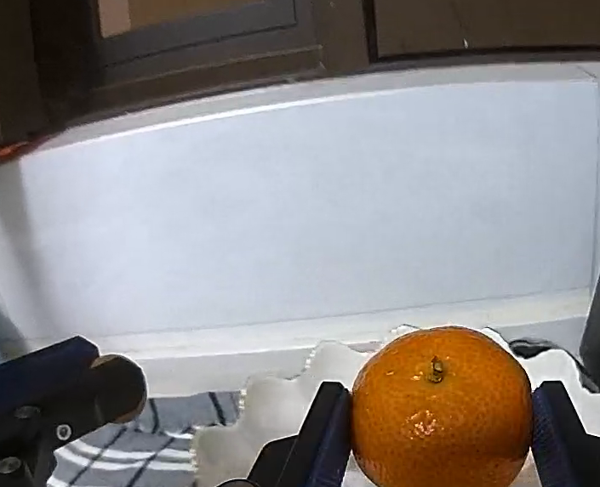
Prompt: Tell me the distance from the camera to the point at x=559, y=433. Give it in inches.
Response: 3.4

Prompt: Please tell me the depth of the point at x=302, y=314 as seen from the camera. Give it in inches.
Response: 18.2

Prompt: am i right that the point at x=448, y=345 is further from camera than the point at x=292, y=142
Response: No.

